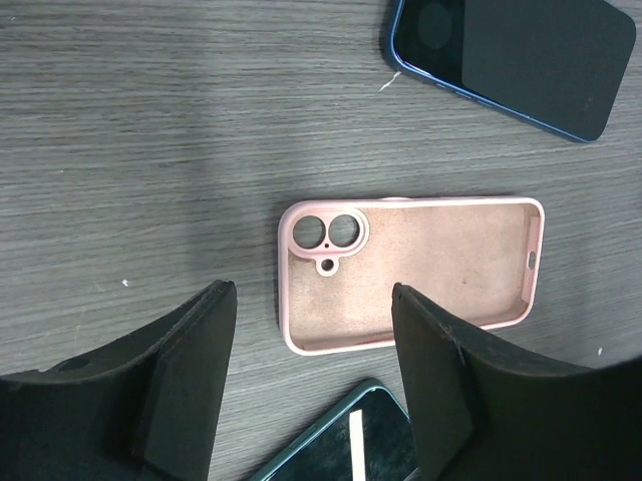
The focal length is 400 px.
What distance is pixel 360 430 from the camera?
0.707 feet

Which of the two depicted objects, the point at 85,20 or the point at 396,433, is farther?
the point at 396,433

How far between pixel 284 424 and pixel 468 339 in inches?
5.93

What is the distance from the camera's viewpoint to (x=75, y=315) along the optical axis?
0.548ft

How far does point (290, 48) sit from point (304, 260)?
0.315ft

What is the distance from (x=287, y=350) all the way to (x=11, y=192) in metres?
0.137

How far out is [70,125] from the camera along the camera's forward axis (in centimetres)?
15.3

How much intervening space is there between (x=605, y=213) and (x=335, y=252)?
0.604 feet

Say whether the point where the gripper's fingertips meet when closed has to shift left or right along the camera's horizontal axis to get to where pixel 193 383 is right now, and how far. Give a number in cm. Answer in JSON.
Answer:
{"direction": "left", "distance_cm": 2.9}

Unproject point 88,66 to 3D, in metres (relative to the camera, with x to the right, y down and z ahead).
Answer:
(-0.091, -0.068, 0.151)

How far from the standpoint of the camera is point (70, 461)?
2.22 inches

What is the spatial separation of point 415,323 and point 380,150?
10.5 centimetres

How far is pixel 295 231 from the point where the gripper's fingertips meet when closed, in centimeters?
4.8

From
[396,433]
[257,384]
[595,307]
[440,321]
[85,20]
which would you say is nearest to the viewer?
[440,321]

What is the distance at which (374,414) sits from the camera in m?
0.216

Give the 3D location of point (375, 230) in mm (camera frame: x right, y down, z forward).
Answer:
(27, -6, 201)

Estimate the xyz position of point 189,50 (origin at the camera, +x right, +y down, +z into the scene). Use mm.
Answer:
(-55, -79, 161)

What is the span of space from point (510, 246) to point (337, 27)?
6.00 inches

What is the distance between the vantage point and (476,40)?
191mm

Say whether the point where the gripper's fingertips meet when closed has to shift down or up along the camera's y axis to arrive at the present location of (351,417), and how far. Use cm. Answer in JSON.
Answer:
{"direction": "down", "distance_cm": 7.6}

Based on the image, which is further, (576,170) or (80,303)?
(576,170)

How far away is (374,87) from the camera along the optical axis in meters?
0.188

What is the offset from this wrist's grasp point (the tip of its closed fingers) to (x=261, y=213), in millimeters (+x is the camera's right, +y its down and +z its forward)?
(-25, -32, 34)

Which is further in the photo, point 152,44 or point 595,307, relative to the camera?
point 595,307

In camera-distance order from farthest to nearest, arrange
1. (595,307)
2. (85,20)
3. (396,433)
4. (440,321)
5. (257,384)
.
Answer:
(595,307) > (396,433) > (257,384) > (85,20) > (440,321)

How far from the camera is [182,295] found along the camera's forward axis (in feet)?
0.588

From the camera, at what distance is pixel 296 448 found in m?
0.204
